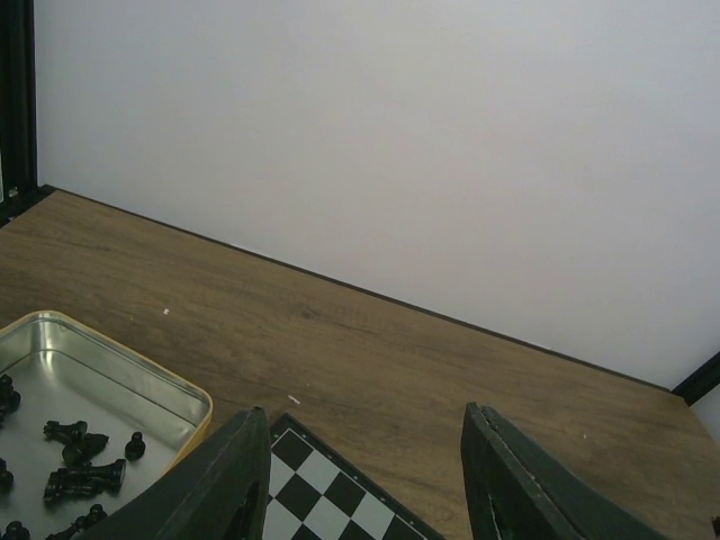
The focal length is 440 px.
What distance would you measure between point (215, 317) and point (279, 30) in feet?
1.154

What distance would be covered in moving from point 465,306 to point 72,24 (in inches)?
26.41

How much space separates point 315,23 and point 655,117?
455 millimetres

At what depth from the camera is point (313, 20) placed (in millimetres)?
515

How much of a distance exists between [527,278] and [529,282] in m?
0.010

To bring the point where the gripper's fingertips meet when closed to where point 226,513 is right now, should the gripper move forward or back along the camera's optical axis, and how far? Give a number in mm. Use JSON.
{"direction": "back", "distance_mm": 26}

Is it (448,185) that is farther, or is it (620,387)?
(620,387)

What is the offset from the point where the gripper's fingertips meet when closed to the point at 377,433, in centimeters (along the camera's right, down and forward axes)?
(1.4, 14.3, 39.5)

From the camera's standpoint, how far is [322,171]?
620 mm

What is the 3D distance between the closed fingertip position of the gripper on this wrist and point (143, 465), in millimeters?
354

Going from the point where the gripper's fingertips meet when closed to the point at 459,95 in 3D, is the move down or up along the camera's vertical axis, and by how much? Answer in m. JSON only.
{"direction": "up", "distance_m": 0.263}

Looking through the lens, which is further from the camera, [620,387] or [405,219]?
[620,387]

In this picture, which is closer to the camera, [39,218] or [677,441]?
[39,218]

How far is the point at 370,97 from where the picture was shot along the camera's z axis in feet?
1.848

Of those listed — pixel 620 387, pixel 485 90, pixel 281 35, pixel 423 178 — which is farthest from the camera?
pixel 620 387

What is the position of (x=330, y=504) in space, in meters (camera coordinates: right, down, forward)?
(-0.030, 0.204, 0.388)

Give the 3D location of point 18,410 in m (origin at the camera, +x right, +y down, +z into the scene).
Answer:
(-0.288, 0.113, 0.362)

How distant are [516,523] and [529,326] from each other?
2.512 feet

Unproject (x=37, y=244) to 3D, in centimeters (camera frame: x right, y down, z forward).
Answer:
(-38.6, -3.5, 51.5)

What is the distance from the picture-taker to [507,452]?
2.74 inches

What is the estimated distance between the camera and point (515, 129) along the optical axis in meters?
0.586

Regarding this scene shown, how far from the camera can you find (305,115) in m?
0.576

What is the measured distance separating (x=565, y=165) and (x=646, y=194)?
0.447 ft

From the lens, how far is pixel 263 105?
1.868 feet

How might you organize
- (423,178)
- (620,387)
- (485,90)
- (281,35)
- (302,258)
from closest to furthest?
(281,35), (485,90), (423,178), (302,258), (620,387)

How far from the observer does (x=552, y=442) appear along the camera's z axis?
1.928ft

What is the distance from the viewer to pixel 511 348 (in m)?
0.732
